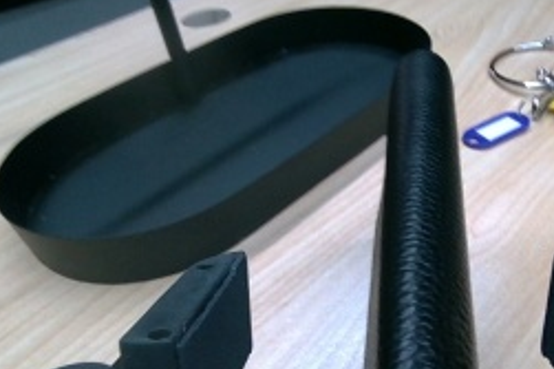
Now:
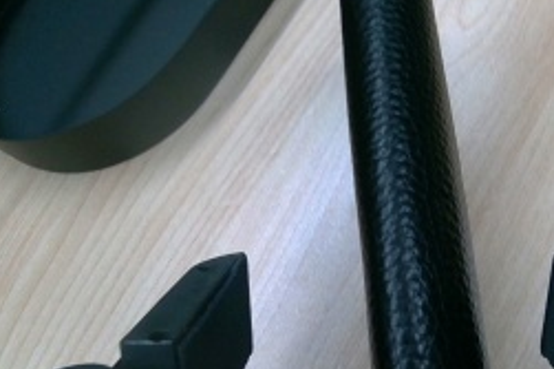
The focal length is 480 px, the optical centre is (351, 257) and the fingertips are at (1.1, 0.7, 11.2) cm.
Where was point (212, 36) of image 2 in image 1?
[257, 197]
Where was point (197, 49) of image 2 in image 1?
[239, 205]
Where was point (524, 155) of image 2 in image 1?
[523, 349]
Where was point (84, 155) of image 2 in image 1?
[104, 265]
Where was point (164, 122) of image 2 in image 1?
[187, 257]
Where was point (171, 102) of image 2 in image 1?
[202, 239]
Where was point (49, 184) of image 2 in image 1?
[58, 287]
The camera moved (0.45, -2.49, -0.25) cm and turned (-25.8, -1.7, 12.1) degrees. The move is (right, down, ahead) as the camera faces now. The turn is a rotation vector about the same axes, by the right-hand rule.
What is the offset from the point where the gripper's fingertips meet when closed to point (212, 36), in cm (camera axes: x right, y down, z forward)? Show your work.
In image 1: (257, 197)
Lens distortion: small
Corrected for the turn = (257, 197) rotated by (25.8, 1.7, -12.1) degrees = (220, -25)
Parallax in y = -25 - 36 = -61 px
Pixels from centre = -25 - 257 = -282 px
Depth = (focal length · move down - pixels from centre · move ahead) / parallax = (480 · (-2.49) - (-282) · (-0.25)) / (-61) = (-1195.2 - 70.5) / (-61) = -1265.7 / (-61) = 20.7 cm
Right of the camera = (x - centre x) · depth / focal length = (212 - 351) · 20.7 / 480 = -6.0 cm
Down from the camera = (y - centre y) · depth / focal length = (36 - 257) · 20.7 / 480 = -9.5 cm
Offset = (right, down, depth) - fingertips = (-6.0, -9.5, 20.7) - (1.1, 0.7, 11.2) = (-7.1, -10.2, 9.5) cm
Would the fingertips close on that exact spot? no
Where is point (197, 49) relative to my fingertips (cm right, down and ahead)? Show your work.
In image 1: (239, 205)
Lens distortion: small
Corrected for the turn = (239, 205) rotated by (25.8, 1.7, -12.1) degrees = (203, -10)
Parallax in y = -10 - 49 = -59 px
Pixels from centre = -10 - 257 = -267 px
Depth = (focal length · move down - pixels from centre · move ahead) / parallax = (480 · (-2.49) - (-267) · (-0.25)) / (-59) = (-1195.2 - 66.75) / (-59) = -1261.95 / (-59) = 21.4 cm
Right of the camera = (x - centre x) · depth / focal length = (197 - 351) · 21.4 / 480 = -6.9 cm
Down from the camera = (y - centre y) · depth / focal length = (49 - 257) · 21.4 / 480 = -9.3 cm
Offset = (right, down, depth) - fingertips = (-6.9, -9.3, 21.4) - (1.1, 0.7, 11.2) = (-8.0, -10.0, 10.2) cm
Would the fingertips close on that exact spot? no
